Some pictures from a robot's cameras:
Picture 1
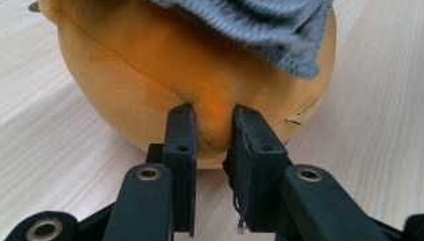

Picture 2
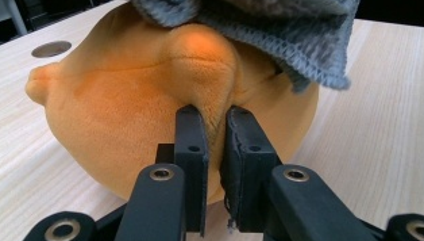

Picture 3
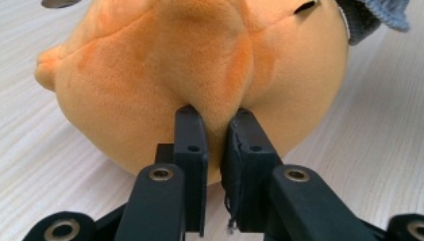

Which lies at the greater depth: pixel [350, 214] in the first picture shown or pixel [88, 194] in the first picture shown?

Pixel [88, 194] in the first picture shown.

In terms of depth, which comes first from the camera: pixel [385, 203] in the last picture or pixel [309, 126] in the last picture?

Pixel [309, 126] in the last picture is nearer the lens.

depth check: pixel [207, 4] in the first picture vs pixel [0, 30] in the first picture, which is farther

Pixel [0, 30] in the first picture is deeper.

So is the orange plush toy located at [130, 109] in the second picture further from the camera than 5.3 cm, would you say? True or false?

True.

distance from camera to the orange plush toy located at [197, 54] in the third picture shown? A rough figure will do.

I'd say 9 cm.

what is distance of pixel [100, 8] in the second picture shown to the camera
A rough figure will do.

About 48 cm from the camera.

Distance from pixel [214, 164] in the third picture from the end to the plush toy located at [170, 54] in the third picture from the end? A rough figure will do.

About 4 cm, straight-line.

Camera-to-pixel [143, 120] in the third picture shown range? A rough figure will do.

I'd estimate 11 cm.

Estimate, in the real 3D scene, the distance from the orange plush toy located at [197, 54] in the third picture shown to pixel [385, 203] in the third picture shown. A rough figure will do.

14 cm

